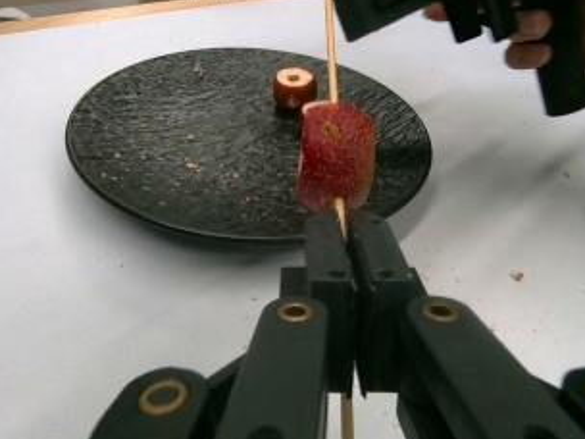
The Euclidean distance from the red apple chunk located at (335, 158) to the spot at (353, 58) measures 31.6 centimeters.
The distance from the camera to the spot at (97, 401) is 14.6 centimeters.
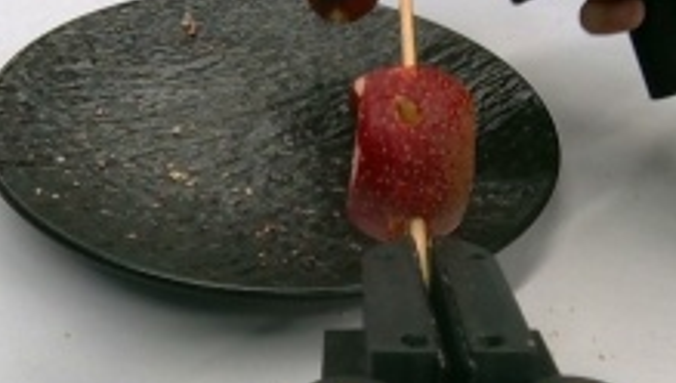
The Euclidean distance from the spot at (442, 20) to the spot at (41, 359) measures 29.7 centimeters.
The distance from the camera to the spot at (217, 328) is 19.6 centimeters.
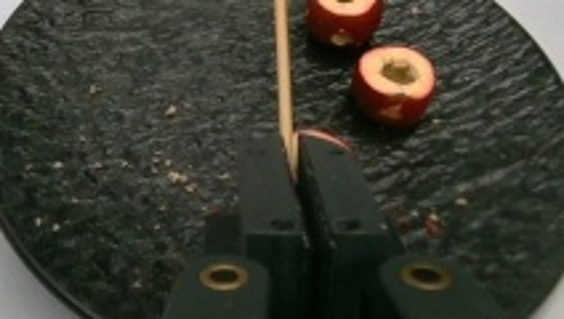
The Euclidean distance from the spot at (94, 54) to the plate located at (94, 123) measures 3.2 centimeters.
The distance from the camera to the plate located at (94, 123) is 19.3 centimeters.
